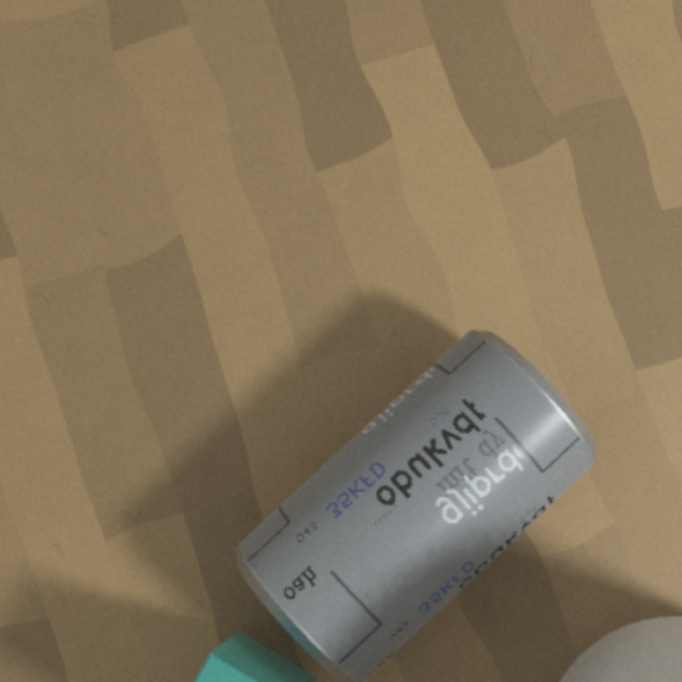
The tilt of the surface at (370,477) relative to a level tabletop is 33°.
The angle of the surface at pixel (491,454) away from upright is 82°.
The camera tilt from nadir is 8°.
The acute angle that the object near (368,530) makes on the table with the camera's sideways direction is 43°.
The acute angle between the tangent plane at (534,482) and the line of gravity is 48°.
